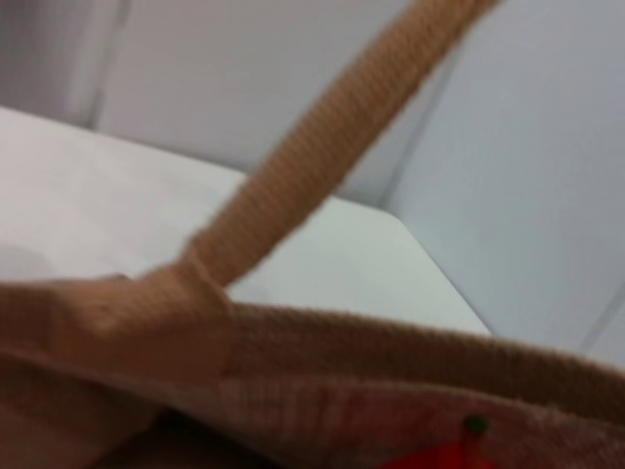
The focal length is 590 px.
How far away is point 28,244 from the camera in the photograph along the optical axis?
0.40 metres

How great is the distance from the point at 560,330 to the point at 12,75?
2.318 ft

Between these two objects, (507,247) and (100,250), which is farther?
(507,247)

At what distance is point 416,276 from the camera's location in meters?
0.61

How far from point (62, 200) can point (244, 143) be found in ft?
0.99

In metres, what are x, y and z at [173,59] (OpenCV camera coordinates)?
(-0.164, -0.199, 0.671)

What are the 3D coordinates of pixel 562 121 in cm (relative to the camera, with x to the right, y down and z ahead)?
(22.9, -10.7, 56.1)

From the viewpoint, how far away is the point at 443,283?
0.62 m

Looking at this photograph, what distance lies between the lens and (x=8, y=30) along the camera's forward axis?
74.9cm

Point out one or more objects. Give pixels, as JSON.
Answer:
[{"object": "orange", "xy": [444, 457]}, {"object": "handle strap", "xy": [321, 147]}]

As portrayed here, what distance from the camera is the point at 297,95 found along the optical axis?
0.73m

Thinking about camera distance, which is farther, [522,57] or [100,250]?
[522,57]

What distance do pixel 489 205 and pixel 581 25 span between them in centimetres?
19.1

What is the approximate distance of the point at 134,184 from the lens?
0.55 m

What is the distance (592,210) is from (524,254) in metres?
0.08

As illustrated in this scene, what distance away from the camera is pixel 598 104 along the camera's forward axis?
20.73 inches

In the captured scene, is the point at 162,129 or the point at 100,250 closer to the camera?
the point at 100,250

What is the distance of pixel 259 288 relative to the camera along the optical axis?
0.46m
